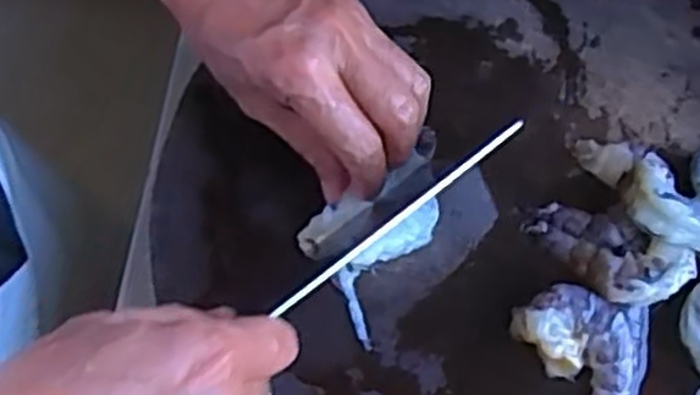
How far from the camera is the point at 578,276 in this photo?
0.426 metres

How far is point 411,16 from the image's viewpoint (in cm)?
50.3

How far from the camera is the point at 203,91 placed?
19.35 inches

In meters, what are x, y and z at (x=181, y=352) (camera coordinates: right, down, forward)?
(-0.056, 0.053, 0.302)

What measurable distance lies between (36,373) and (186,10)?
195 millimetres

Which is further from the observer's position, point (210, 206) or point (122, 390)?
point (210, 206)

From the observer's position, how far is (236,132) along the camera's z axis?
1.586ft

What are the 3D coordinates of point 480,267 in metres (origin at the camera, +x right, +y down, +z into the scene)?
(0.069, 0.037, 0.451)

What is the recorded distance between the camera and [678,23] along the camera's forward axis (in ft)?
1.594

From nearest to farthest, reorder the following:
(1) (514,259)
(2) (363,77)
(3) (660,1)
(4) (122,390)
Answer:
1. (4) (122,390)
2. (2) (363,77)
3. (1) (514,259)
4. (3) (660,1)

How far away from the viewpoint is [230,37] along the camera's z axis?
408 millimetres

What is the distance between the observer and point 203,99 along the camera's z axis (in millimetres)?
491

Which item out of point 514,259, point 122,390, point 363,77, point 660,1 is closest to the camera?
point 122,390

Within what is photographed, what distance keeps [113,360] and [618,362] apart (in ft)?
0.781

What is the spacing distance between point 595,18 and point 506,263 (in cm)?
15.8

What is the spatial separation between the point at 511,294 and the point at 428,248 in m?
0.049

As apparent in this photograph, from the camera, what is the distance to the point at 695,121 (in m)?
0.463

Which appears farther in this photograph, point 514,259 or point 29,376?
point 514,259

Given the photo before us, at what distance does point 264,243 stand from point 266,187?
0.032 m

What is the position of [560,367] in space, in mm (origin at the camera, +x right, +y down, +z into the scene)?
(104, 84, 418)

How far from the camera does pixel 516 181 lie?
1.519 feet

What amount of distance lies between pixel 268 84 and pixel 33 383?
0.557ft
